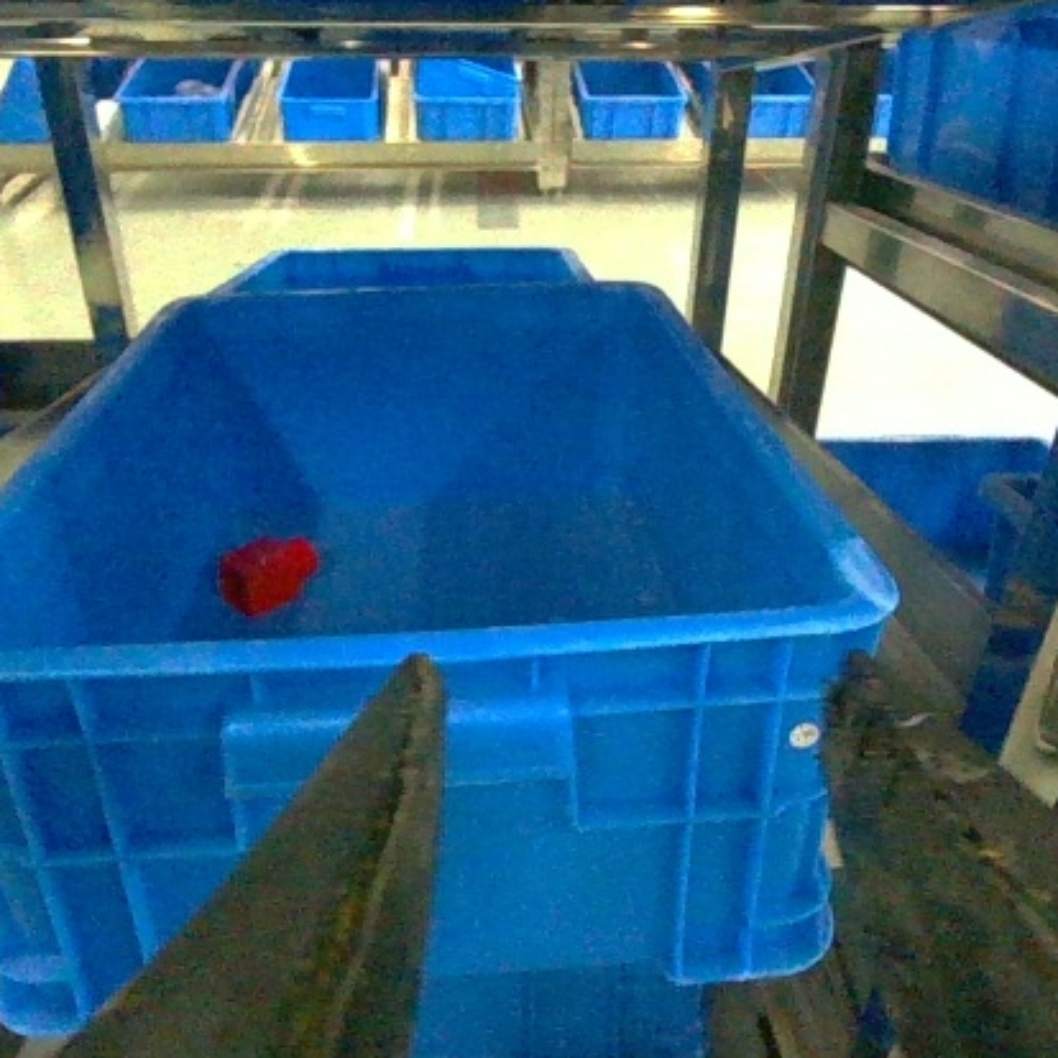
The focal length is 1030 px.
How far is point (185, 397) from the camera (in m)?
0.631
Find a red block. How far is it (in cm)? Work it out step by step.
Pixel: (269, 576)
Endpoints: (218, 577), (313, 577)
Apparent span = 313 - 218 = 95 px
Real span: about 5.7 cm
Distance from the camera = focal length * real span / apparent span = 1030 * 5.7 / 95 = 61.8 cm
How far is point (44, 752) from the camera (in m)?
0.314
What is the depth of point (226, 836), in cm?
33.5
